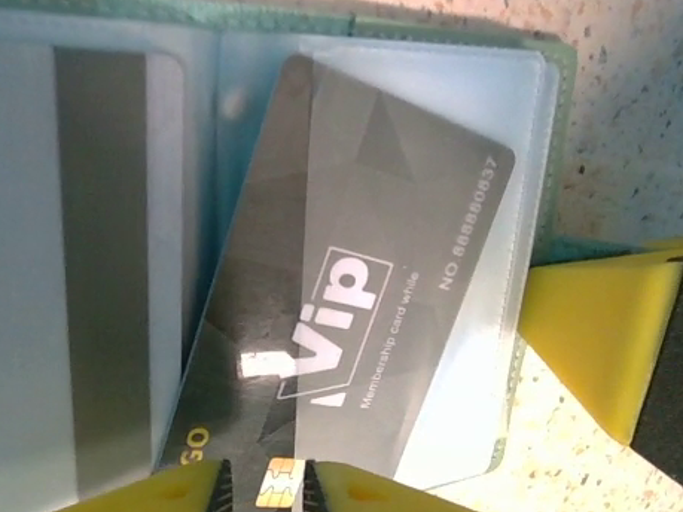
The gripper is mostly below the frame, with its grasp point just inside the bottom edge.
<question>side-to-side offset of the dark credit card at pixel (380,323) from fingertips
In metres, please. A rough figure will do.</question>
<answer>0.02m to the right</answer>
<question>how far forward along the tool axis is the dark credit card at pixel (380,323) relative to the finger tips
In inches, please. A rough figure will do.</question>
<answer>1in</answer>
